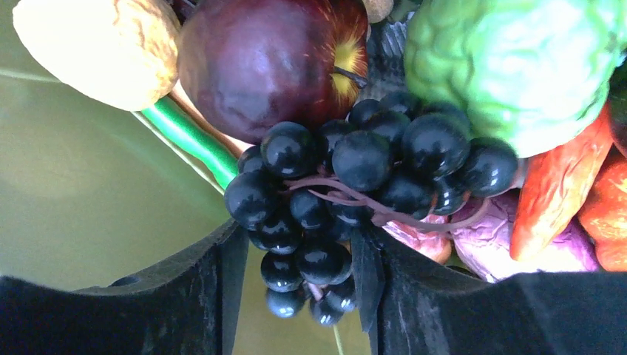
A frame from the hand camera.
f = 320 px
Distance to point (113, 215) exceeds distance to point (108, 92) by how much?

1.3 inches.

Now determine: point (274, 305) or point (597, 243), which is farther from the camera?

Point (597, 243).

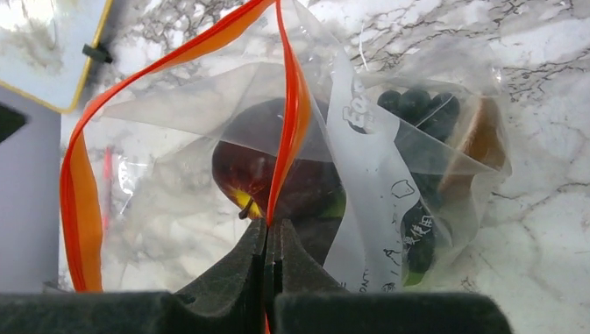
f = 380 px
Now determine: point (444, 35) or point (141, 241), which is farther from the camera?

Point (141, 241).

